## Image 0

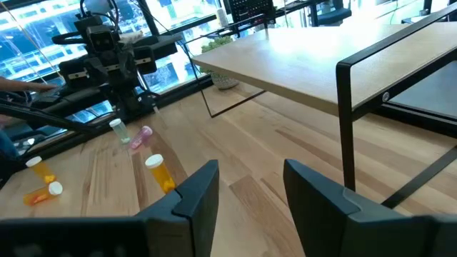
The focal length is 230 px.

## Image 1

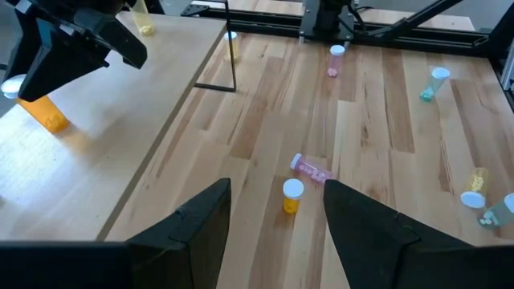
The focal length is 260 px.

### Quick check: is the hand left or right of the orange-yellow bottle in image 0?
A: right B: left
A: right

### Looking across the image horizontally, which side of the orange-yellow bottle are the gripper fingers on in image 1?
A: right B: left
A: right

